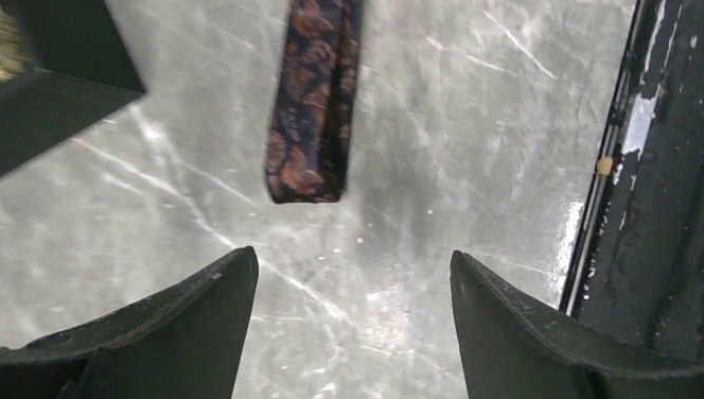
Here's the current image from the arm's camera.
[INFO] point <156, 373> depth value: 8.2 cm
[INFO] sensor-to-point <627, 337> distance: 23.9 cm
[INFO] distance camera to point <345, 100>: 26.1 cm
[INFO] distance from camera to point <329, 226>: 27.4 cm
[INFO] point <537, 142> camera depth: 24.5 cm
[INFO] distance point <388, 110> to point <627, 337>: 18.1 cm
[INFO] viewer distance to point <388, 110>: 26.1 cm
